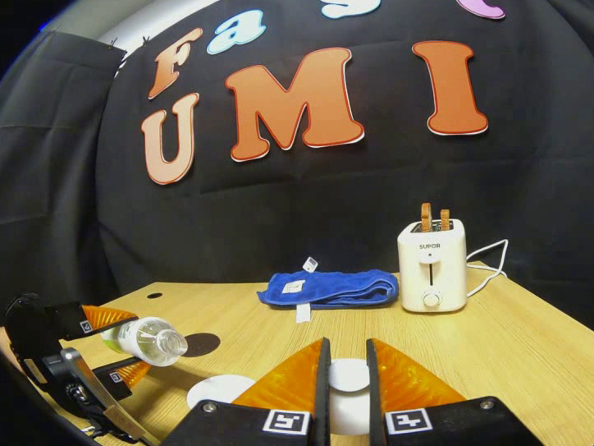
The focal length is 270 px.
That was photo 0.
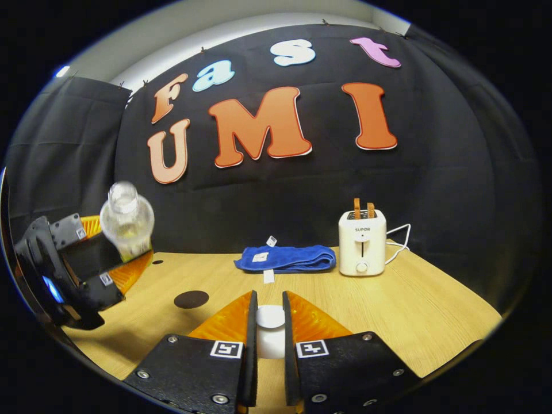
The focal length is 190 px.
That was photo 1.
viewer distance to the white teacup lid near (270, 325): 9.9 cm
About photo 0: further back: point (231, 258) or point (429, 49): Point (231, 258)
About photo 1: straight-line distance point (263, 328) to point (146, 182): 93.5 cm
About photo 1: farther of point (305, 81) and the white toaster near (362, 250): Point (305, 81)
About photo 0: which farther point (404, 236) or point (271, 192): Point (271, 192)
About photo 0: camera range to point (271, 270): 72.3 cm
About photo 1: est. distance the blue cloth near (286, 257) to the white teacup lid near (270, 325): 44.4 cm
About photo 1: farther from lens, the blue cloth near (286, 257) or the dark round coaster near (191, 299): The blue cloth
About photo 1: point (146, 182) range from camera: 74.5 cm
